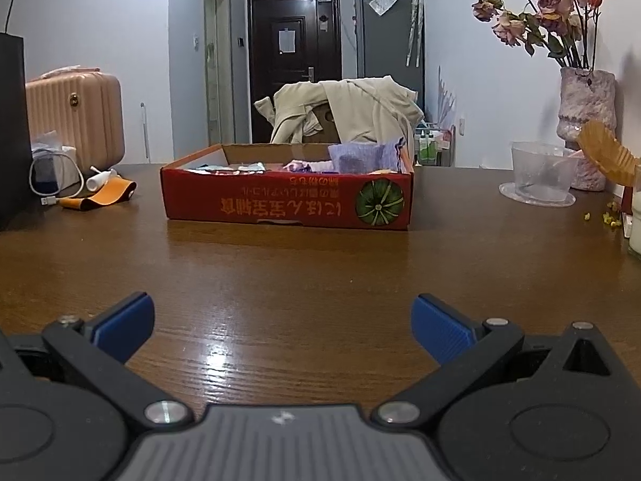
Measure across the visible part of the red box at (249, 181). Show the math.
Actual size ≈ 32.3 cm
Edge pixels: (160, 177), (412, 189)
Apparent size = √((412 - 160)² + (189 - 177)²) = 252 px
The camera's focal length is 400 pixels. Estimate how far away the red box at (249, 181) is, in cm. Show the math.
Depth = focal length × actual size / apparent size = 400 × 32.3 / 252 = 51.3 cm
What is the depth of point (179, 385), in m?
0.223
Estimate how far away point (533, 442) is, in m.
0.040
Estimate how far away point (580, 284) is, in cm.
30.4
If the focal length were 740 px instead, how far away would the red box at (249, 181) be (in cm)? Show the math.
Depth = focal length × actual size / apparent size = 740 × 32.3 / 252 = 94.8 cm
